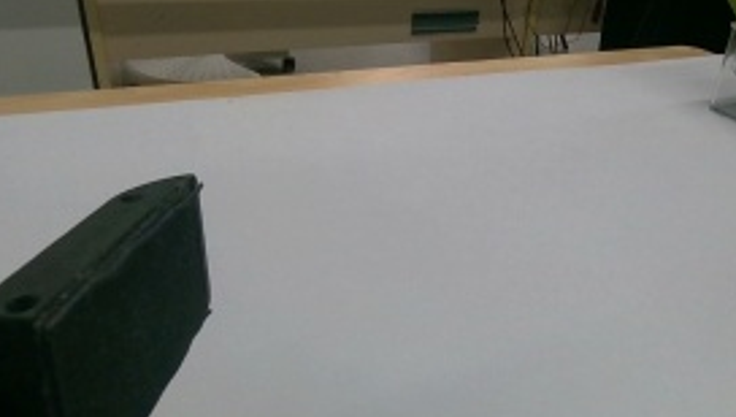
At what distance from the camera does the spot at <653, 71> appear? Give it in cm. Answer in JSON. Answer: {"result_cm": 56.0}
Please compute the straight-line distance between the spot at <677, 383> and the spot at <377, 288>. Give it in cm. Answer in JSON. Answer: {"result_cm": 12.7}
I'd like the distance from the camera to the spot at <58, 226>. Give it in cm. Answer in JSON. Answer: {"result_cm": 30.4}
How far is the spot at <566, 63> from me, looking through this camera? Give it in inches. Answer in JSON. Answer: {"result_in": 25.0}
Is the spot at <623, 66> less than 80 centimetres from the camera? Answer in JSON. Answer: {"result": true}
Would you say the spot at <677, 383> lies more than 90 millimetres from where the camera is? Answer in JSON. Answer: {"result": true}
